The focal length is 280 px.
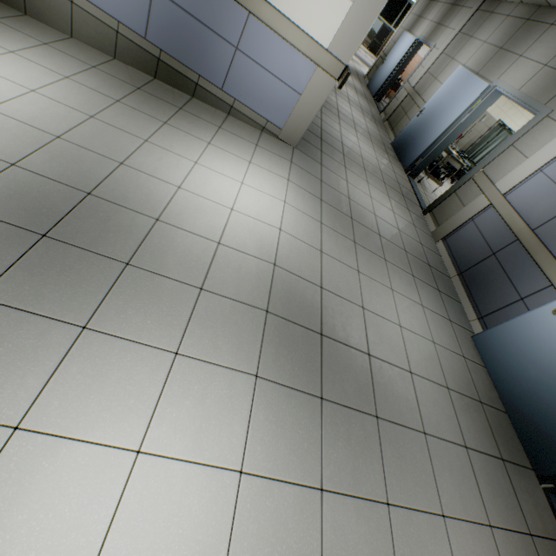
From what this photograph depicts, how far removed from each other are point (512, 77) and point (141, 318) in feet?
23.4

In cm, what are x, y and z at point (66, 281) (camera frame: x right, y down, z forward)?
(-124, 2, 162)

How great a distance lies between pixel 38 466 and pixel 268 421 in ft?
3.43

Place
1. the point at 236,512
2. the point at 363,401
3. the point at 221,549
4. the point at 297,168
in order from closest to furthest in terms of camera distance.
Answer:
the point at 221,549 < the point at 236,512 < the point at 363,401 < the point at 297,168

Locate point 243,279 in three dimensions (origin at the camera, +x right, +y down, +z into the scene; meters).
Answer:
(-0.27, 0.01, 2.18)

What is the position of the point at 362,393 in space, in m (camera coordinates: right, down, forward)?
(0.64, 0.88, 2.10)

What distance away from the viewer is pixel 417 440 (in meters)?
2.12

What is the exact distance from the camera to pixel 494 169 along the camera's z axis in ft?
14.7

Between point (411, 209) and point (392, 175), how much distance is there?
1.11 m

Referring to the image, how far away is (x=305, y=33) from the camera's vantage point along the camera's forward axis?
3.13 m

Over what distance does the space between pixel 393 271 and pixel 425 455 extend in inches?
80.0

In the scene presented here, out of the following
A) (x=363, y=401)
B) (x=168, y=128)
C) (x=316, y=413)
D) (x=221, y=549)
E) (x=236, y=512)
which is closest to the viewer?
(x=221, y=549)

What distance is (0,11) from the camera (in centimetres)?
312

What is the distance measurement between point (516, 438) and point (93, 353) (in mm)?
3833

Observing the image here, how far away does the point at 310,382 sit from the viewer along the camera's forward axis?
6.29ft

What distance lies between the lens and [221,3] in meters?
3.07

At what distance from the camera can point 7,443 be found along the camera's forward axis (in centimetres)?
114

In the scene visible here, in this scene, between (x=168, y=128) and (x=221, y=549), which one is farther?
(x=168, y=128)

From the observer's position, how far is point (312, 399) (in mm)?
1852

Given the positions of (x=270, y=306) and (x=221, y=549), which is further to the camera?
(x=270, y=306)

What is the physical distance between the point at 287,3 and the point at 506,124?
922 centimetres

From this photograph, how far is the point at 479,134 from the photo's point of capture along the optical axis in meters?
8.96

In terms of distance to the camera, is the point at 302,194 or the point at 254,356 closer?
the point at 254,356
